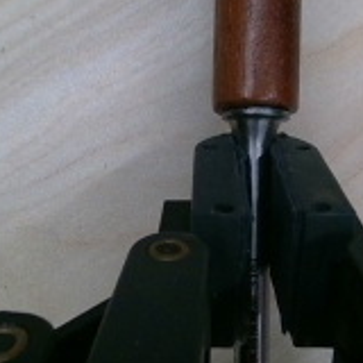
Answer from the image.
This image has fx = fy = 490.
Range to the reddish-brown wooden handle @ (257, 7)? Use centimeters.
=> Approx. 9.1 cm
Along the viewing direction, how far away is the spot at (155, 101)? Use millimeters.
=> Approx. 125 mm
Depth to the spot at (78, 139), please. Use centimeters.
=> Approx. 12.5 cm
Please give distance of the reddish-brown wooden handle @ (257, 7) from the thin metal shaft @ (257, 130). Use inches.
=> Approx. 0.9 in
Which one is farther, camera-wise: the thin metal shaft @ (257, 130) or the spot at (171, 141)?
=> The spot at (171, 141)
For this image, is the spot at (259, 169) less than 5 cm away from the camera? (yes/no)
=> No
